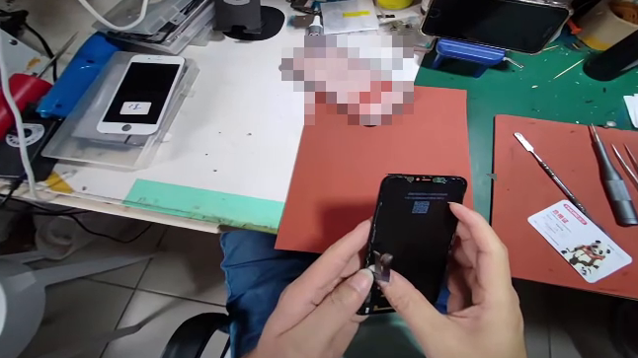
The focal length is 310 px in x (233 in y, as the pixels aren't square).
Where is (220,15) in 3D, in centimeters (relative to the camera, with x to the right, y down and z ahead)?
(-12.5, -27.0, 35.4)

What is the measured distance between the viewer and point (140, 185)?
369 millimetres

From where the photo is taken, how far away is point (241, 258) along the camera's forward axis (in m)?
0.574

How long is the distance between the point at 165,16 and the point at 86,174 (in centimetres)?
24.9

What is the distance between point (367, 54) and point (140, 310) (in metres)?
1.246

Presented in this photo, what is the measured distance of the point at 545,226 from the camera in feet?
1.054

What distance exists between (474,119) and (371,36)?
199 mm

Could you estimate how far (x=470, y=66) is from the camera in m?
0.350

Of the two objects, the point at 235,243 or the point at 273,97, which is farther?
the point at 235,243

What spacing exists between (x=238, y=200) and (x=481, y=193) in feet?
0.850

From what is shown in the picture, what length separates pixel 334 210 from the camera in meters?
0.334

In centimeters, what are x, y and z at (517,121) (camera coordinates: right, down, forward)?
(23.3, -8.8, 34.4)

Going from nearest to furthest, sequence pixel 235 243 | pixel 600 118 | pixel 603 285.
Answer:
pixel 603 285
pixel 600 118
pixel 235 243

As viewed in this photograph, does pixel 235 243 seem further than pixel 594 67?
Yes

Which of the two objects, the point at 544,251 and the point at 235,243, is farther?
the point at 235,243

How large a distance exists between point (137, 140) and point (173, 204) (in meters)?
0.105

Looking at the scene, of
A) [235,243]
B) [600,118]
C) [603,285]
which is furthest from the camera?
[235,243]

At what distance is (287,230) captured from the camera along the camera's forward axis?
0.340m

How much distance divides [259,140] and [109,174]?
0.170 m

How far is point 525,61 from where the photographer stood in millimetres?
361

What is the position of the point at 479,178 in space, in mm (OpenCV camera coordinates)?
(175, -1, 341)

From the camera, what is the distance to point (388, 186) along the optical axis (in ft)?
0.743

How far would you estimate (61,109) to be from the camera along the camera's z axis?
0.359 m
